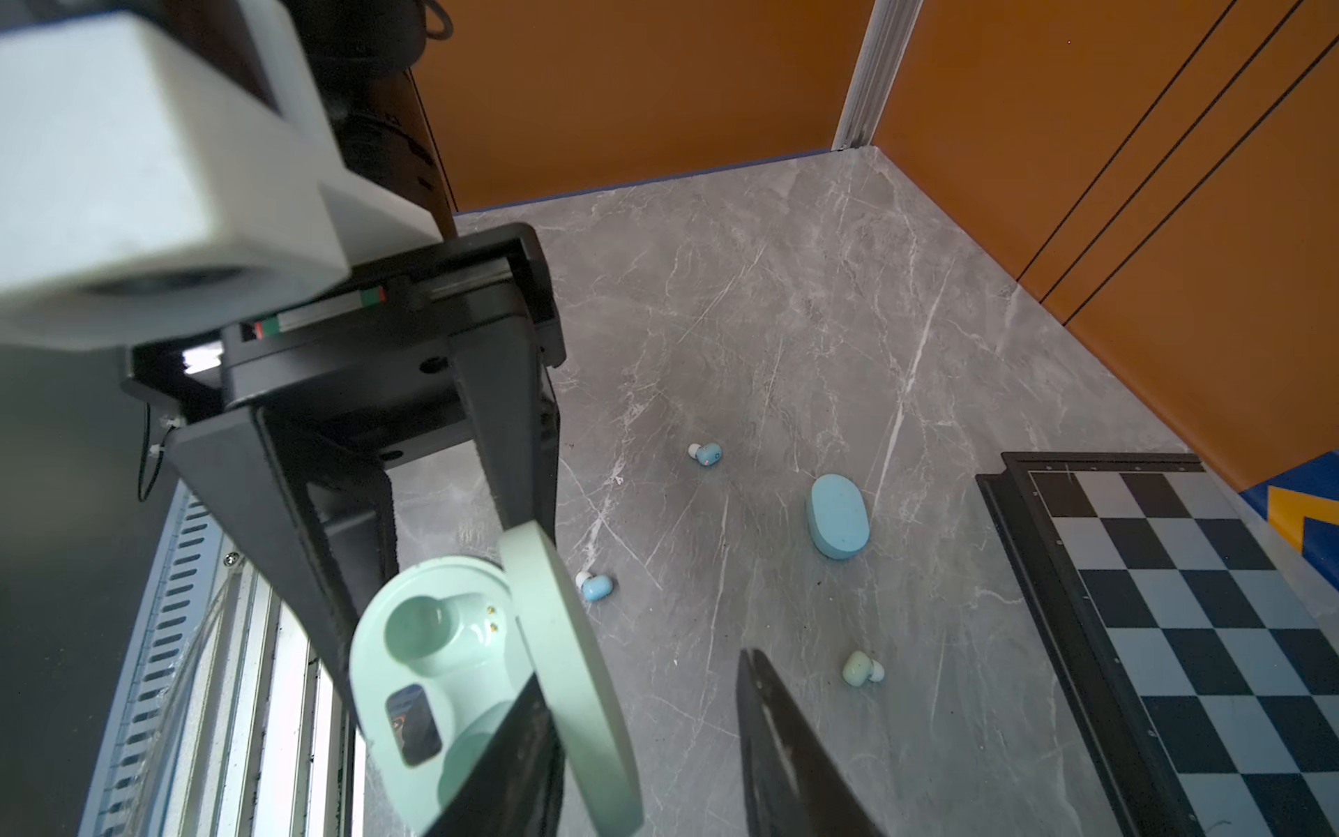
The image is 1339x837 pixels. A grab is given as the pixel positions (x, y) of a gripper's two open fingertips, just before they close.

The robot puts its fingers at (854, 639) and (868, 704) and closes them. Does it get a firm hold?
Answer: Yes

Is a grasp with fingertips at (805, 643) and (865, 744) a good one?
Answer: No

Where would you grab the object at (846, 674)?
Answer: [[849, 637], [869, 704]]

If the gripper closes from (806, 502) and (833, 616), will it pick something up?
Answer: No

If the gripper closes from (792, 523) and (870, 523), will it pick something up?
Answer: Yes

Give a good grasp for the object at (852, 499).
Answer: [[783, 497], [882, 540]]

